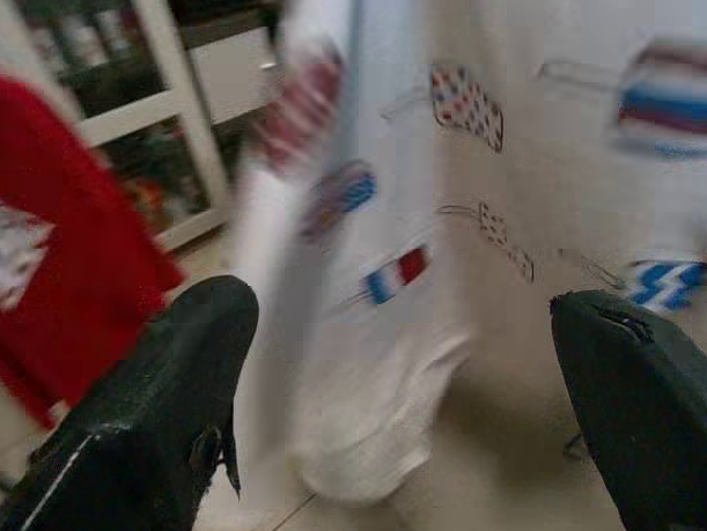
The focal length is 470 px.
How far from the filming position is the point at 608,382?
79mm

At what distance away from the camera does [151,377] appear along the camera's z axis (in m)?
0.066

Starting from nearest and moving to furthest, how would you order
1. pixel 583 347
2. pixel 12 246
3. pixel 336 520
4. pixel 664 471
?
1. pixel 664 471
2. pixel 583 347
3. pixel 12 246
4. pixel 336 520

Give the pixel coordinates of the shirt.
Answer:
[486, 221]

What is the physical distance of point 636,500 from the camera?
0.072 meters

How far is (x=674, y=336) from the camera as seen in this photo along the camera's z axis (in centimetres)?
7.3

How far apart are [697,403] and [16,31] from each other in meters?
1.211

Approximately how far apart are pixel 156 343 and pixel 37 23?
1.210 meters

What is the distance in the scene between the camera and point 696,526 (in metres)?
0.064

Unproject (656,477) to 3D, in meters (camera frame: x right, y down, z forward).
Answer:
(0.045, 0.031, 0.068)

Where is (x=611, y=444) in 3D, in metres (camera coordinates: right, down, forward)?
(0.044, 0.031, 0.078)

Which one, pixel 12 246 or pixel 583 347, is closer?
pixel 583 347

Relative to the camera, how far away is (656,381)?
0.067m

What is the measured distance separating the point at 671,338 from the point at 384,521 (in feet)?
2.939

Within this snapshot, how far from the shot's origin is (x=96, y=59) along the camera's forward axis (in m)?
1.064

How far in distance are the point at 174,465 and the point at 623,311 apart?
0.255 ft

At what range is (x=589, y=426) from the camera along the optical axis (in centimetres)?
8.5

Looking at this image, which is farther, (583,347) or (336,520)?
(336,520)
